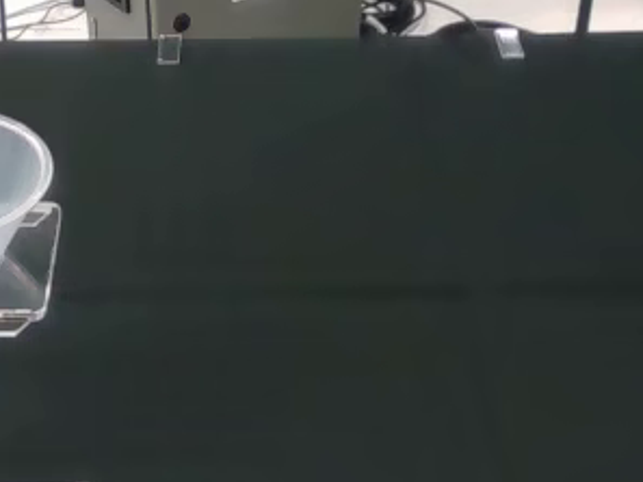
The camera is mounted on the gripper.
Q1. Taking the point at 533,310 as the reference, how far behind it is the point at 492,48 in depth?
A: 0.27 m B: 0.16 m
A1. A

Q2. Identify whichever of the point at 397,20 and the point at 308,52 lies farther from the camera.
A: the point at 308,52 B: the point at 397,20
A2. B

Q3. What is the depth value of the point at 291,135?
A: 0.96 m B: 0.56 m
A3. A

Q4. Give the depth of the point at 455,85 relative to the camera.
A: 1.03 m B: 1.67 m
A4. A

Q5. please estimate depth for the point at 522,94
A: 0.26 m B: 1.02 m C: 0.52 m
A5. B

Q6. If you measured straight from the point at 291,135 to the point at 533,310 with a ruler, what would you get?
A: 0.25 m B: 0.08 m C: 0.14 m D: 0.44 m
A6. A

